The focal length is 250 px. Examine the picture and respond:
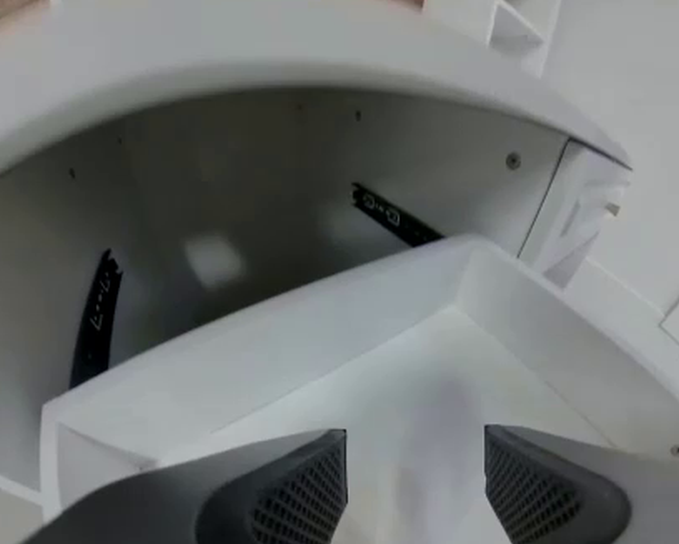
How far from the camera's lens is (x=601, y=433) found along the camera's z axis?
3.64 inches

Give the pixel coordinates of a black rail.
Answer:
(99,316)

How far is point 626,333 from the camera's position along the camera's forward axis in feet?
1.55

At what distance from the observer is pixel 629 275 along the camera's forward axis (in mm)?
456

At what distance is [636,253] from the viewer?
1.406ft

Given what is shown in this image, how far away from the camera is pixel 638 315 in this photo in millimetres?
441
